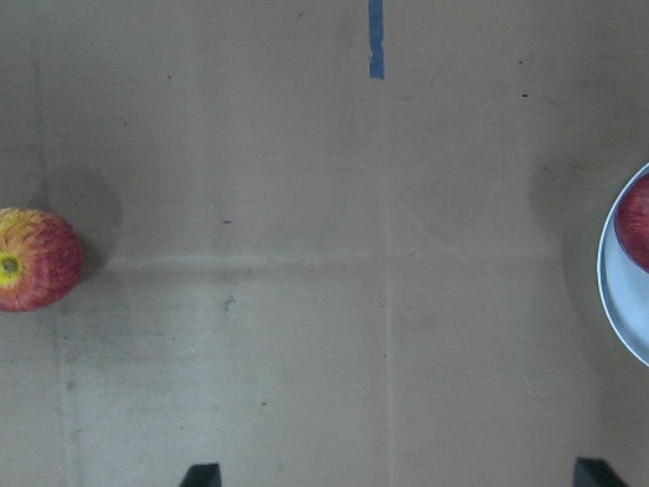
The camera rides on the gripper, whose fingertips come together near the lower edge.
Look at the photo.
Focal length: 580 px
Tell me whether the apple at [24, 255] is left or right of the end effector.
left
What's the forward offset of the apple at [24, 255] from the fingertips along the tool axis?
approx. 21.7 cm
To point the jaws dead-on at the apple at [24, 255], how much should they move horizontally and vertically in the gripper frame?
22.6 cm left, 4.4 cm up
